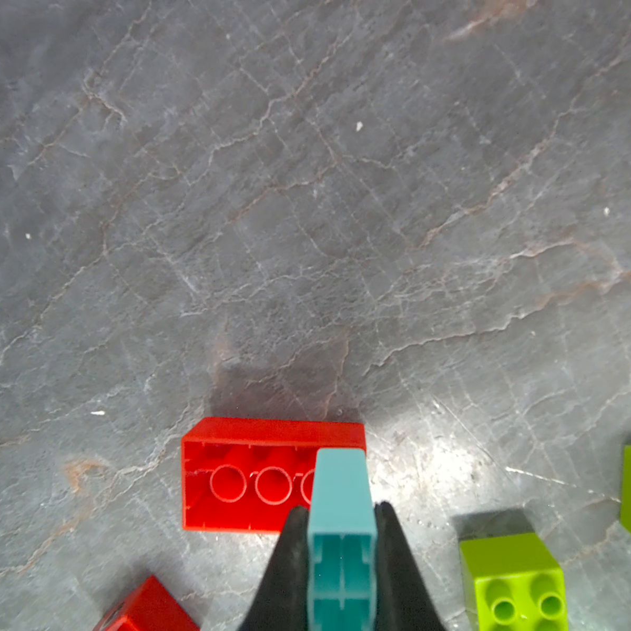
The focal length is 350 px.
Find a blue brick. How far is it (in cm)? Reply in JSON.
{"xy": [341, 518], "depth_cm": 7.9}
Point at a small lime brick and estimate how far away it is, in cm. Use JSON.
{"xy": [513, 577], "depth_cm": 12.6}
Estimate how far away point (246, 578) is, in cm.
15.0
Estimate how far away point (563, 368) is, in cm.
13.8
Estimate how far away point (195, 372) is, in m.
0.143
